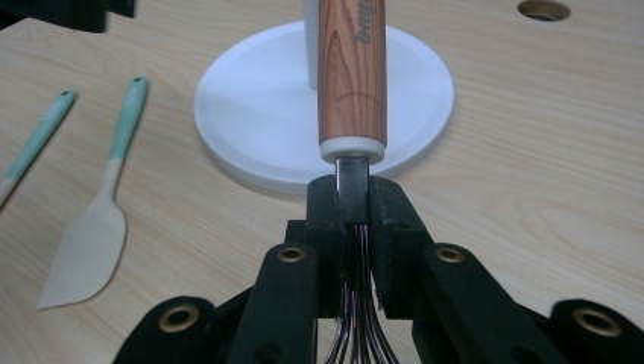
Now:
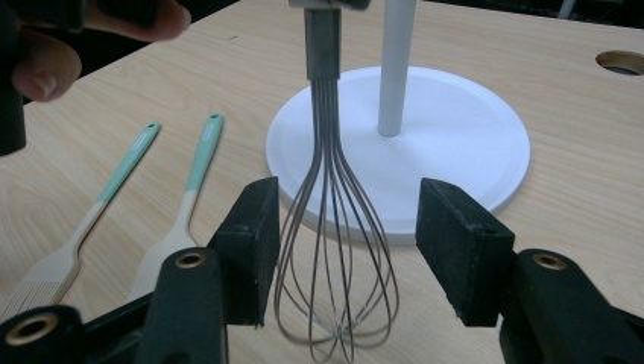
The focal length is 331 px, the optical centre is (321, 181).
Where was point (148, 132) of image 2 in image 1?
[62, 101]
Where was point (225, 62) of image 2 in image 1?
[148, 22]
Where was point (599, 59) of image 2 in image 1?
[521, 8]
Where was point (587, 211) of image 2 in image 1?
[502, 149]
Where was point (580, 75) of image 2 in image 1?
[503, 22]
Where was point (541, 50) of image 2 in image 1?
[469, 0]
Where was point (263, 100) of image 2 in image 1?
[191, 61]
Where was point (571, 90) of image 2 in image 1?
[494, 37]
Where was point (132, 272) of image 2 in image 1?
[53, 247]
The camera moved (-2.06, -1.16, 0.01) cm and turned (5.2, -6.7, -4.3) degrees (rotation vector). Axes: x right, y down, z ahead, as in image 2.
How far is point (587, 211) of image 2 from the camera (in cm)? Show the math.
Match in image 1: (502, 149)
Lens distortion: small
With the camera's turn undone = (502, 149) rotated by (-5.2, 6.7, 4.3) degrees = (556, 194)
Disparity in x = 556 - 587 = -31 px
Pixels from centre = 556 - 321 = 235 px
Depth = (focal length · move right - pixels from centre · move ahead) / disparity = (331 · (-2.06) - 235 · 0.01) / (-31) = (-681.86 - 2.35) / (-31) = -684.21 / (-31) = 22.1 cm
